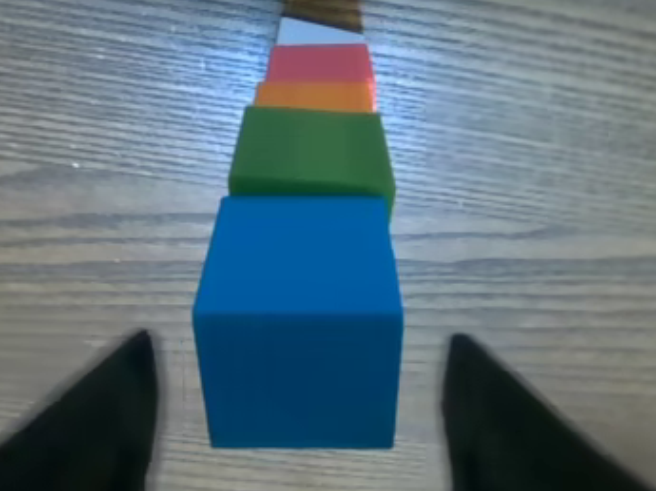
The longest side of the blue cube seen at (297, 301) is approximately 0.04 m.
